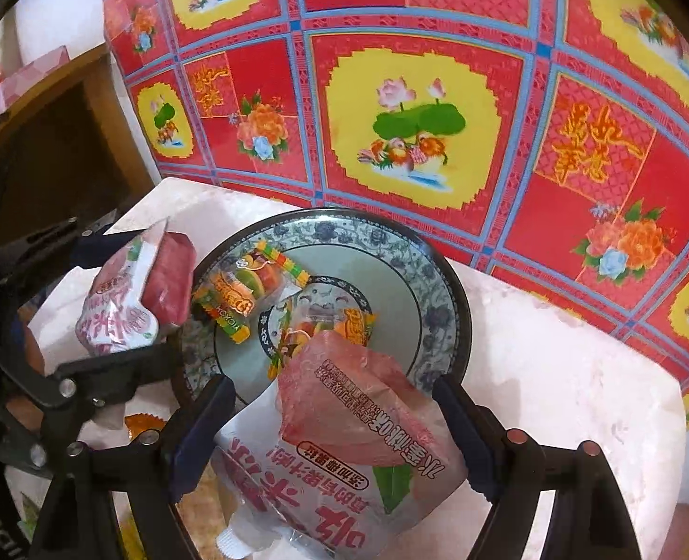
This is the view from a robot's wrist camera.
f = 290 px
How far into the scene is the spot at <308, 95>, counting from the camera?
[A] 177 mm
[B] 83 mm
[A]
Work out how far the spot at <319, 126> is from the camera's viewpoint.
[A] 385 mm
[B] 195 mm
[B]
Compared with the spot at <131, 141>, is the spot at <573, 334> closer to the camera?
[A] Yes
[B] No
[A]
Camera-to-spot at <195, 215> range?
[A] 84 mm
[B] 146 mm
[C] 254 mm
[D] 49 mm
[C]
